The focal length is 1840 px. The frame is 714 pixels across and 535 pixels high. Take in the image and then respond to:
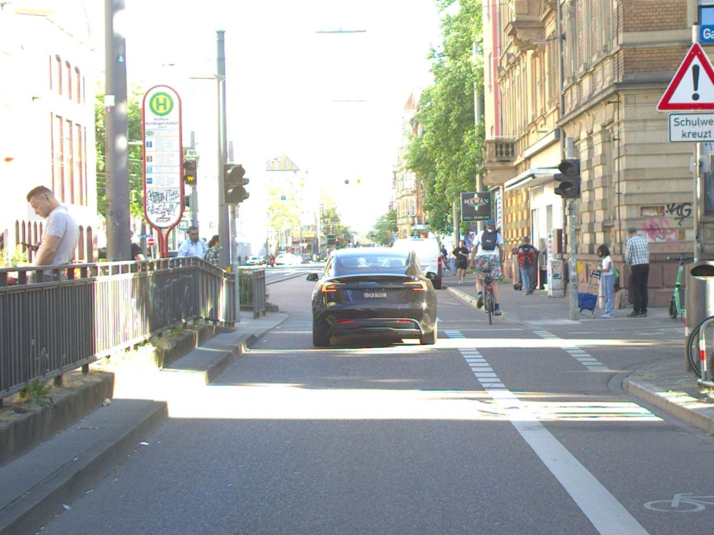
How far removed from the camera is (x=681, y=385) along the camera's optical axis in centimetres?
1890

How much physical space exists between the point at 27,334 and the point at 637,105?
27.9m

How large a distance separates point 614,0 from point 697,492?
32187 millimetres

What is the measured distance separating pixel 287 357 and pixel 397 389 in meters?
4.94

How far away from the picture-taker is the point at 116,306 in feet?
55.4

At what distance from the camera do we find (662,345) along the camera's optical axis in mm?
26370

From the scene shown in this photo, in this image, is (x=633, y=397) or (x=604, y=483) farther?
(x=633, y=397)

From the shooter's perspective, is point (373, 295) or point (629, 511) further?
point (373, 295)

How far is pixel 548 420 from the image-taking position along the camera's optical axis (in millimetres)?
16272

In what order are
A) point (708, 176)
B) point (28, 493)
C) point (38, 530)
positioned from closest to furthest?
1. point (38, 530)
2. point (28, 493)
3. point (708, 176)

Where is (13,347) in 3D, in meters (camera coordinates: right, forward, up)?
(-2.27, 12.20, -0.53)

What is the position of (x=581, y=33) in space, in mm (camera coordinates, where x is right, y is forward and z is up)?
(6041, 49377, 6278)

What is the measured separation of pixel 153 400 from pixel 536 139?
49.2m

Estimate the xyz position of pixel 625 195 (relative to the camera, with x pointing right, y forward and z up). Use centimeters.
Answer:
(621, 4238, 167)

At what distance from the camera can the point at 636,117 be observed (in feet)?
129

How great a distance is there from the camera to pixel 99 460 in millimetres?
12192

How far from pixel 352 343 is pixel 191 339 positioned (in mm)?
6379

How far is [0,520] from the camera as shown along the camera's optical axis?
9.43 metres

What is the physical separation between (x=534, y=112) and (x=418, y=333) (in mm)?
41004

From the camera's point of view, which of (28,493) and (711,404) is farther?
(711,404)

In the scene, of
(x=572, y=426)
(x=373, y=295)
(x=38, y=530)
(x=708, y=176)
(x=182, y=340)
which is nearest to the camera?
(x=38, y=530)

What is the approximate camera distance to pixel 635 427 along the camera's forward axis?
1552 cm

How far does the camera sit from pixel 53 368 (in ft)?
44.4
